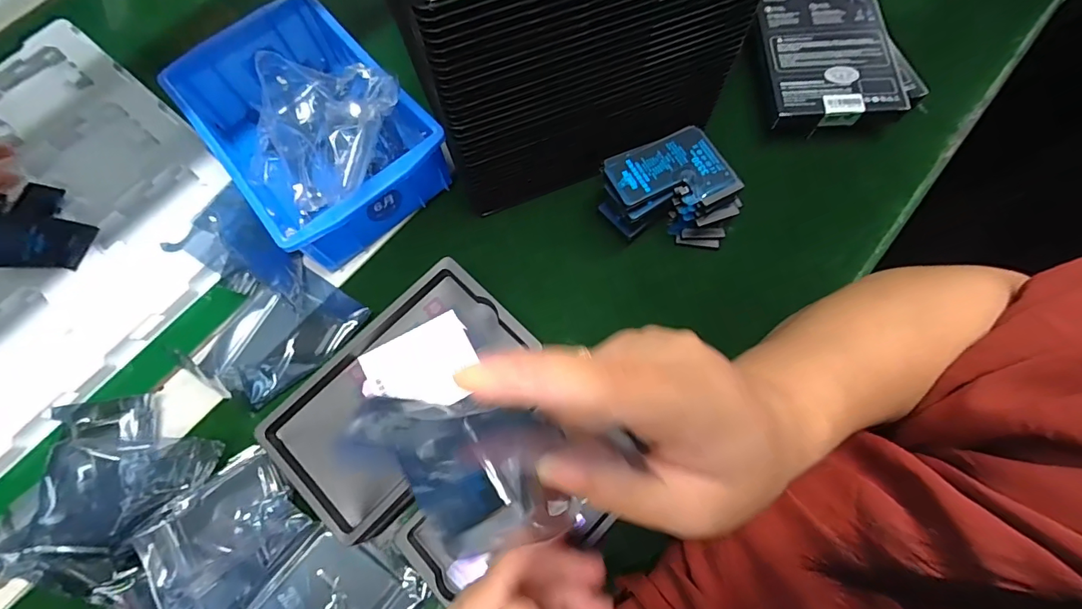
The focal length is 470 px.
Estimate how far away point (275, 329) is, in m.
0.341
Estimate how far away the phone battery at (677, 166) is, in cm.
32.6
